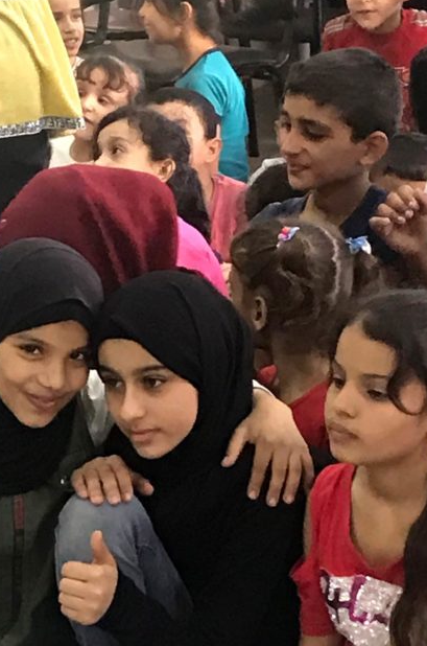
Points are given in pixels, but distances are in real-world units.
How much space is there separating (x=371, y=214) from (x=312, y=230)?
1.32 feet

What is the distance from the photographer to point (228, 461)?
139 cm

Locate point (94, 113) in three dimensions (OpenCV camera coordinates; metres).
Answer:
(-0.29, -0.50, 2.92)

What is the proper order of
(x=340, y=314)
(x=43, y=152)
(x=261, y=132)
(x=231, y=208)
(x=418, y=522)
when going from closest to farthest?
(x=418, y=522) → (x=340, y=314) → (x=43, y=152) → (x=231, y=208) → (x=261, y=132)

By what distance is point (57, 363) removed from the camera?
1.41 metres

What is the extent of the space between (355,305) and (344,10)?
3729 mm

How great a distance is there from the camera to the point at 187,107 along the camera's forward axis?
2.71 meters

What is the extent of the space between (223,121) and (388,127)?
4.01 ft

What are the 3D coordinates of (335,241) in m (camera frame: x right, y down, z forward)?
(0.17, -0.11, 1.66)

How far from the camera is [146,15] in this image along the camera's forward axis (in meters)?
3.59

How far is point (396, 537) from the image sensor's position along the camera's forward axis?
4.25ft

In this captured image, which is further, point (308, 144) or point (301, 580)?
point (308, 144)

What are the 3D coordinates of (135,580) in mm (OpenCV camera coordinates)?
(-91, 298, 1394)

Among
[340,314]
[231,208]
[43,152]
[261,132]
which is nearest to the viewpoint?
[340,314]

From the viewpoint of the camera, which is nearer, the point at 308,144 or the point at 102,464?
the point at 102,464

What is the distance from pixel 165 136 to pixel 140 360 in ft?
3.33

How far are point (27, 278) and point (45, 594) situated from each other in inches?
15.5

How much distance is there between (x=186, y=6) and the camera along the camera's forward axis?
11.5ft

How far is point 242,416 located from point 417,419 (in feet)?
0.80

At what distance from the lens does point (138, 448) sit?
55.1 inches

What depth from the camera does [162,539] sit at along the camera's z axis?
146 centimetres

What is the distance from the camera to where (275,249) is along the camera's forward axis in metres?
1.63

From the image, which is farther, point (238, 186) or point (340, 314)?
point (238, 186)
